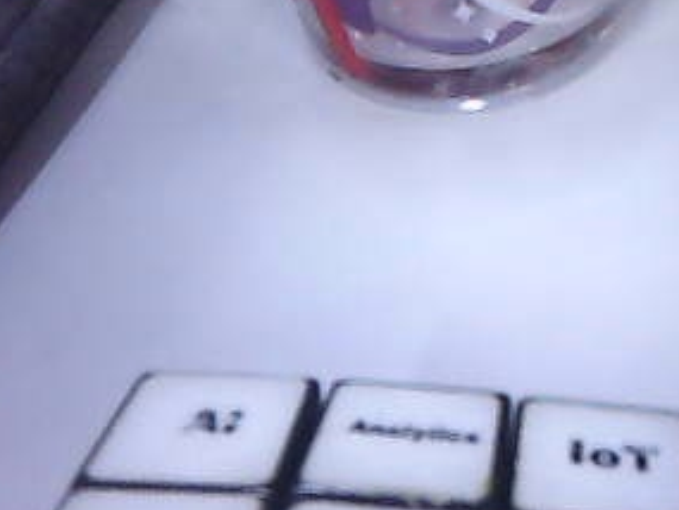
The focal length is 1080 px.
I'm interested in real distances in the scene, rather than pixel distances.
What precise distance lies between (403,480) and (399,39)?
118mm

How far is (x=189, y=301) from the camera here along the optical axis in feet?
0.651

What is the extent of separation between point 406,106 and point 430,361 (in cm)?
6.0

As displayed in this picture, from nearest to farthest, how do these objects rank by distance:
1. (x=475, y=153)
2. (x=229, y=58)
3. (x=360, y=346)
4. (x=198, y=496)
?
(x=198, y=496) < (x=360, y=346) < (x=475, y=153) < (x=229, y=58)

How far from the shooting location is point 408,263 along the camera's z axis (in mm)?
193

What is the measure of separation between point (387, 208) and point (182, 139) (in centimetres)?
4.9

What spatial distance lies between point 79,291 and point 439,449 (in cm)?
11.9

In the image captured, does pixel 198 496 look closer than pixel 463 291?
Yes

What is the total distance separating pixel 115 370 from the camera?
192 millimetres

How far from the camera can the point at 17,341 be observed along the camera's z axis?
0.201 metres

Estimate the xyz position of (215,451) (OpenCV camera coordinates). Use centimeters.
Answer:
(-1.1, 1.8, 10.2)

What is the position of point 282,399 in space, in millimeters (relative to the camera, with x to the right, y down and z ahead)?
(-5, 14, 109)

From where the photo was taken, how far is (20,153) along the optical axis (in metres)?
0.230

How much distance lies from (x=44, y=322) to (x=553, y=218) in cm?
9.2

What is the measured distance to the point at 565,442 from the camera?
10.2cm

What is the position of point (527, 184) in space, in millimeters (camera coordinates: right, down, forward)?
(35, -13, 198)

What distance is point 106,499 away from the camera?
98mm

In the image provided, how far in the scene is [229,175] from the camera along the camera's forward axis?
8.50 inches

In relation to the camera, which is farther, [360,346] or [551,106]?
[551,106]

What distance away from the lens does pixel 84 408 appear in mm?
189

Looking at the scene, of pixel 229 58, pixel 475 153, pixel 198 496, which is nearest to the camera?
pixel 198 496

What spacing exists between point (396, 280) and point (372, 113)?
1.69 inches
